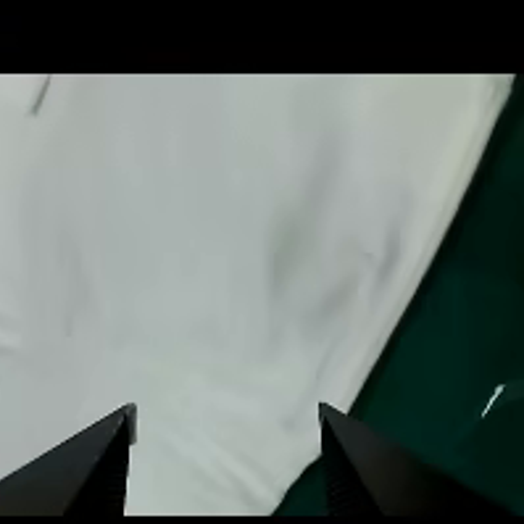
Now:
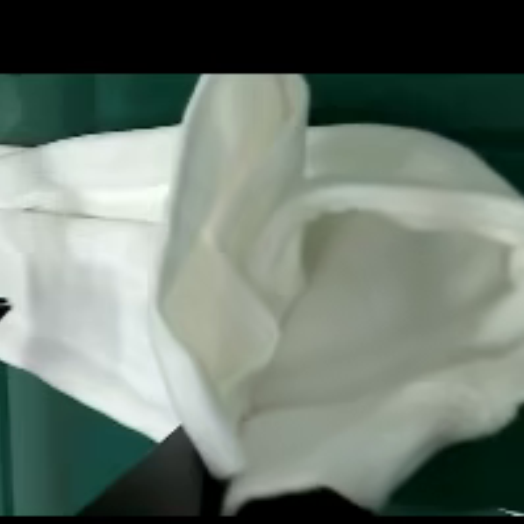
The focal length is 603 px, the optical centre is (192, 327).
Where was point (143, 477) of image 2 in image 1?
on the gripper
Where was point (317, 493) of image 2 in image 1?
on the gripper
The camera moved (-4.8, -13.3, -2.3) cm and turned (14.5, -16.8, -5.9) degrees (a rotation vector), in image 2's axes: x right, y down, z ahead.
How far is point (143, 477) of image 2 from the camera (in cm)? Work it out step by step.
Match in image 1: it moves with the camera, so can't triangulate
Depth by eye: about 11.9 cm
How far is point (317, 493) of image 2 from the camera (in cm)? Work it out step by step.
Match in image 1: it moves with the camera, so can't triangulate
Depth by eye: about 11.2 cm
